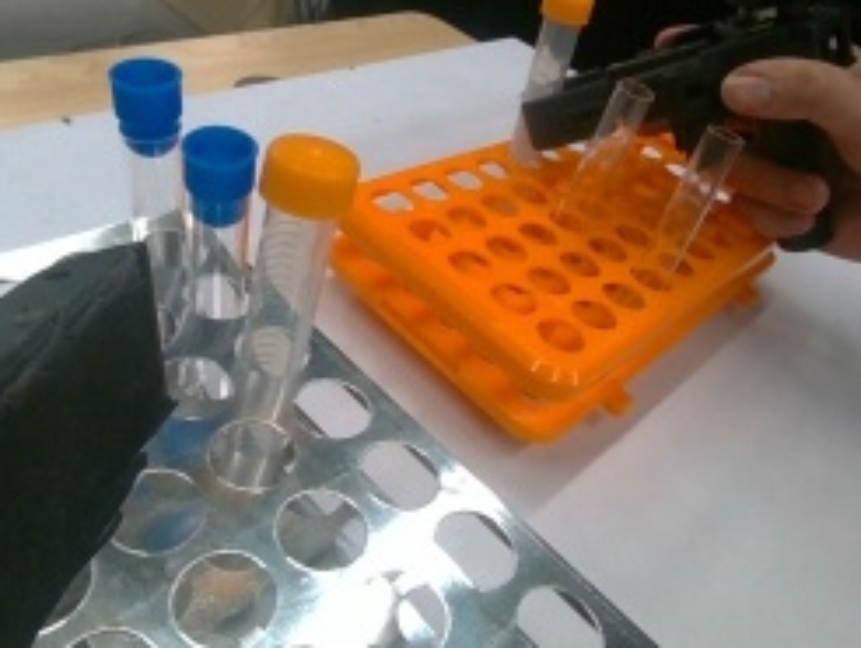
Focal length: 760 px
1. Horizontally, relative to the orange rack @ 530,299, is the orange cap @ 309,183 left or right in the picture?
left
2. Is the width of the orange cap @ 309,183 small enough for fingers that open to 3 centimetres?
yes
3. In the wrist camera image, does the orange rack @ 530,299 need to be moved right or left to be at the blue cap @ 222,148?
left
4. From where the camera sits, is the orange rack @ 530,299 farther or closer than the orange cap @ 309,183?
farther
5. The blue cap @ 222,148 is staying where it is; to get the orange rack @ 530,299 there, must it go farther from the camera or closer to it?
closer
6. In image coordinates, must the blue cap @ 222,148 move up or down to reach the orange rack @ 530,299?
down
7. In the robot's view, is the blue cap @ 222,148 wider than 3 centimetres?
no
